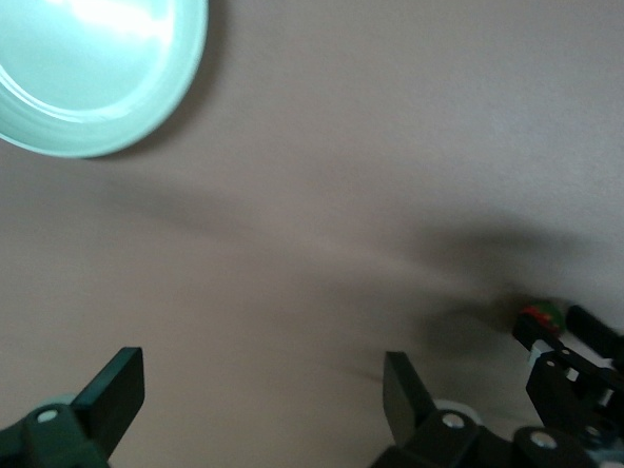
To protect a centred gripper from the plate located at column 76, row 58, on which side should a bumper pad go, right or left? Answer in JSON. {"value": "left"}
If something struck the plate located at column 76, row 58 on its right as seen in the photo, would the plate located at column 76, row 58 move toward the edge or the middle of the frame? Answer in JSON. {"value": "the edge"}
